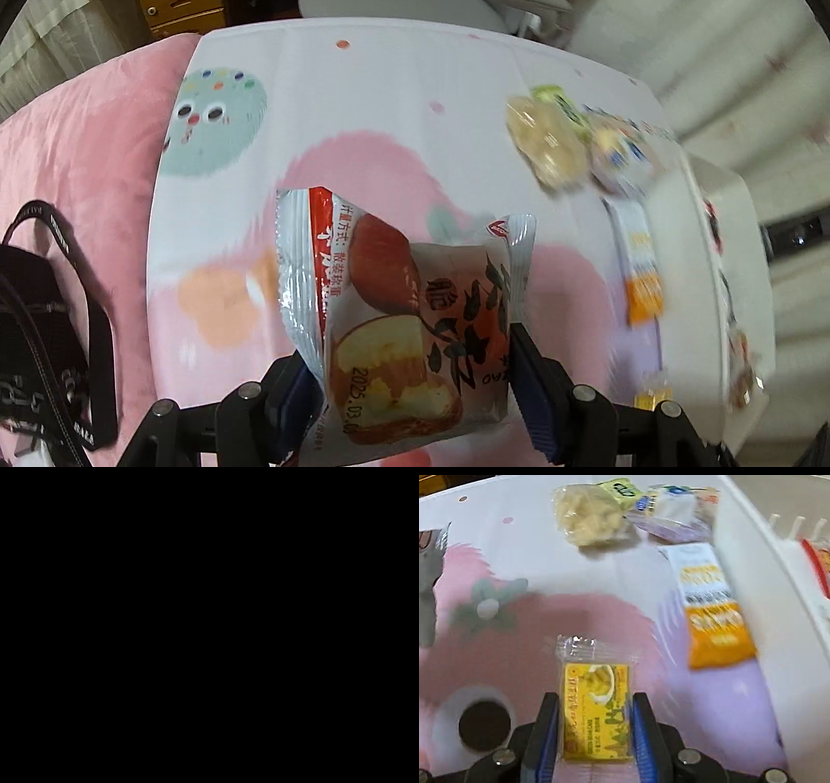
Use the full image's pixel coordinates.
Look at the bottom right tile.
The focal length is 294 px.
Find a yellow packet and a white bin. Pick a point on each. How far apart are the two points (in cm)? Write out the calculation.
Yellow packet: pixel (598, 707), depth ≈ 10.8 cm
White bin: pixel (776, 563), depth ≈ 15.1 cm
Gap in the image plane ≈ 12.8 cm
Depth gap = 15.1 − 10.8 = 4.3 cm
Distance = √(gap in the image plane² + depth gap²) = √(12.8² + 4.3²) = 13.5 cm
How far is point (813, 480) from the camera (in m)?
0.211
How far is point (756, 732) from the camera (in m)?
0.171
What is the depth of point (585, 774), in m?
0.167
